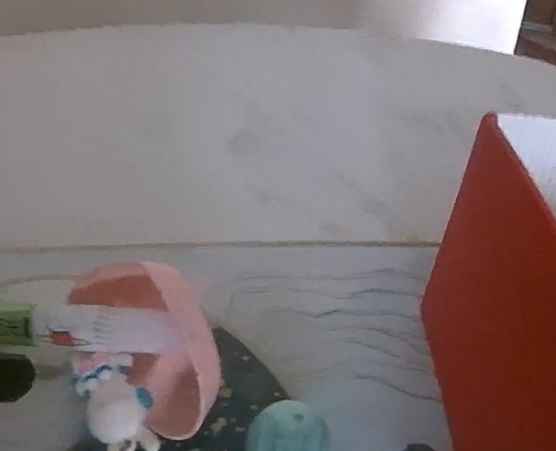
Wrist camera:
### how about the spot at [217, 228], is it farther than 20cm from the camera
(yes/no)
yes

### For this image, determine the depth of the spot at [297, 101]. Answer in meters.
Depth: 0.410m.

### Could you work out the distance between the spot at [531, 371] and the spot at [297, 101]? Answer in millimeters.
Approximately 291mm.

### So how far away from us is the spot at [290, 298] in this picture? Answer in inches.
Approximately 10.6in.

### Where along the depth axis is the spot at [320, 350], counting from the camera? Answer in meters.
Roughly 0.247m from the viewpoint.

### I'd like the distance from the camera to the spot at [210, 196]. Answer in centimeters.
Close to 32.4cm.

